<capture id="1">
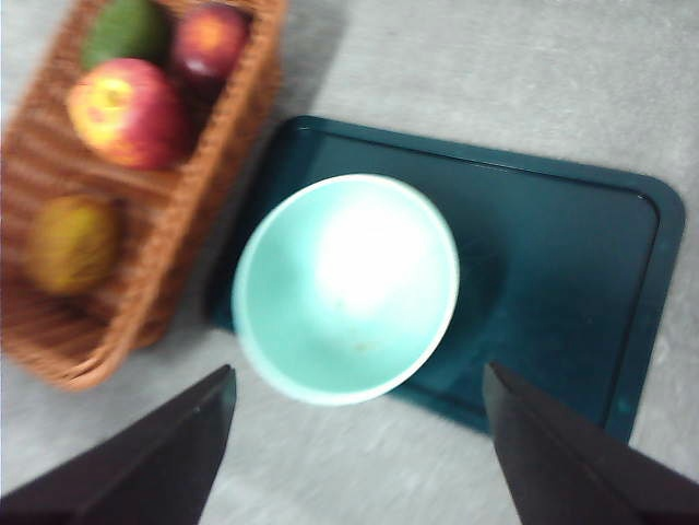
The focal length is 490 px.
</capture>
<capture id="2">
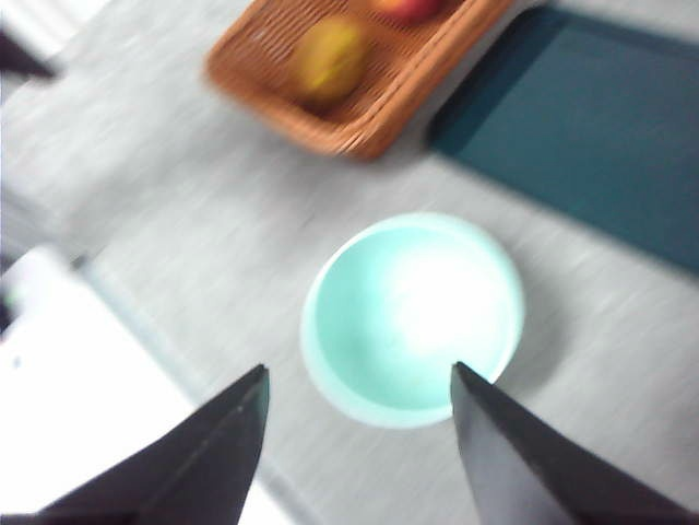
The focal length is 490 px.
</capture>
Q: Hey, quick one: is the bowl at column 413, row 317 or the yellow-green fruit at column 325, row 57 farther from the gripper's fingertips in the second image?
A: The yellow-green fruit.
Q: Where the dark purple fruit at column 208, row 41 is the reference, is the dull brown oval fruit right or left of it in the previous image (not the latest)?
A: Left.
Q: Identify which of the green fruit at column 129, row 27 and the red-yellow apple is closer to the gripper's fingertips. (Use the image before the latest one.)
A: The red-yellow apple.
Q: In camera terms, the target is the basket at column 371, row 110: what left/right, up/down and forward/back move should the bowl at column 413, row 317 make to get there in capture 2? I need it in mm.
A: 27 millimeters to the left, 139 millimeters up, 5 millimeters forward.
